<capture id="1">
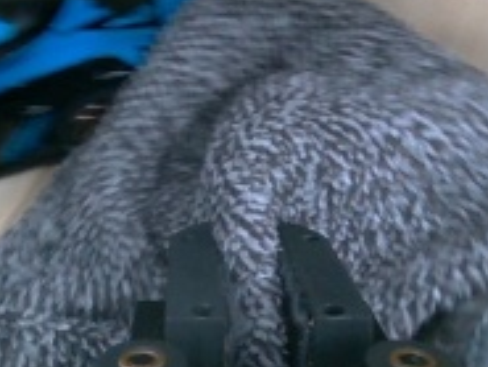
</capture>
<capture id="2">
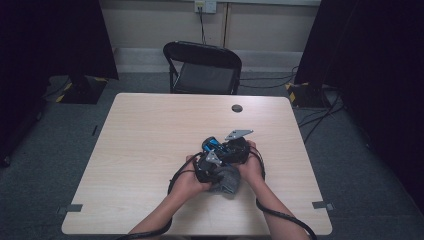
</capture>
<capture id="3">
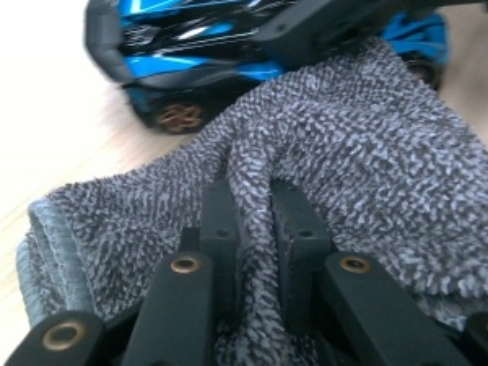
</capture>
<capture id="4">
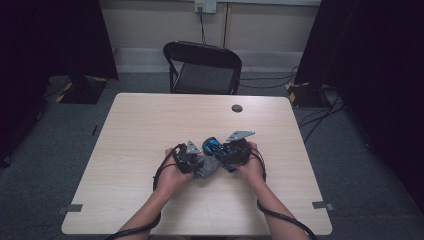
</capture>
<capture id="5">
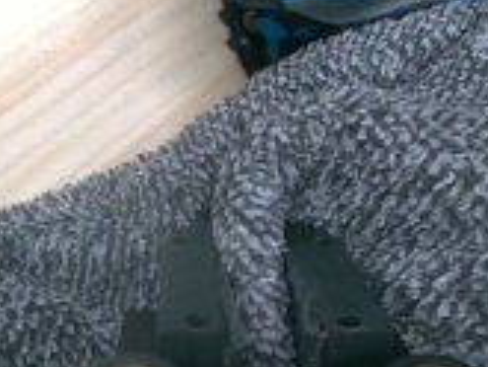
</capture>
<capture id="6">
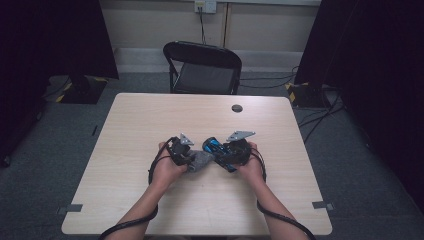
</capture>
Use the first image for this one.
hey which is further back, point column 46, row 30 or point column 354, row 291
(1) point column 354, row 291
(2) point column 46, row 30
2
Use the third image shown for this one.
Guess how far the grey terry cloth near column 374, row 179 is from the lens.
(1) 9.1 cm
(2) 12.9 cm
1
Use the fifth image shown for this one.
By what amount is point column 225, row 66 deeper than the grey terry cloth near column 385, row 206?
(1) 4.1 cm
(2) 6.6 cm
2
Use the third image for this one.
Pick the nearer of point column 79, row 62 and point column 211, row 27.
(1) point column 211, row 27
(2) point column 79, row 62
1
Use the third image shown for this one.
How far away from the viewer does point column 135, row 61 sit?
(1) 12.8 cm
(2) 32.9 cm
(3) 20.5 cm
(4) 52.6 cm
1
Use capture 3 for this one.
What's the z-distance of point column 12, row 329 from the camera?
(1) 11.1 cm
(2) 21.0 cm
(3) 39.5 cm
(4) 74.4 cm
1
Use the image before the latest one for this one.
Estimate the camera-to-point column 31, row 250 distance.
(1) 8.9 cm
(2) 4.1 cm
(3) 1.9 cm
1
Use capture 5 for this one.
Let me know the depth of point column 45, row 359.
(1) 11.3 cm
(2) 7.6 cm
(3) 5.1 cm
2
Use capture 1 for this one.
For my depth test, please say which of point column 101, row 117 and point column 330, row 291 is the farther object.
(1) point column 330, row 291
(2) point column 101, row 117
2
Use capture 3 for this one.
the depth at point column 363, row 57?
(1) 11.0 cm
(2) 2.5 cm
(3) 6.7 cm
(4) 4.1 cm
1
